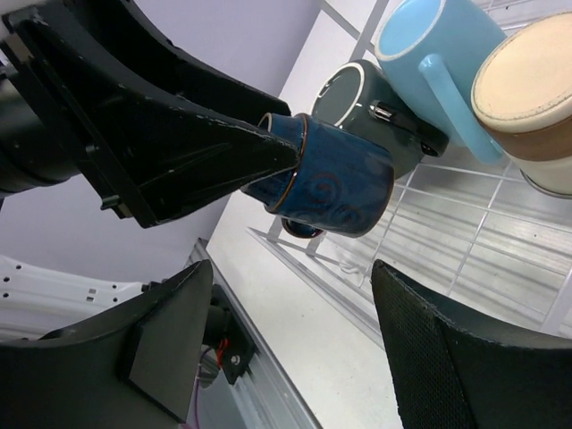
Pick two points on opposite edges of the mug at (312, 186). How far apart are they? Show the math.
True size: about 6.1 cm
Edge pixels: (296, 225), (338, 129)
Size in the image = sqrt((338 - 296)^2 + (225 - 129)^2) = 105 px
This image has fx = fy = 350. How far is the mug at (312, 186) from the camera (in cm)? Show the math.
Distance from the camera = focal length * true size / size in the image = 350 * 6.1 / 105 = 20.3 cm
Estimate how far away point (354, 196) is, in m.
0.198
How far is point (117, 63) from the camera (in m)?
0.143
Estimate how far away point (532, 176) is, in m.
0.221
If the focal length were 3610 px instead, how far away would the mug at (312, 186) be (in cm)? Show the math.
Distance from the camera = focal length * true size / size in the image = 3610 * 6.1 / 105 = 209.7 cm
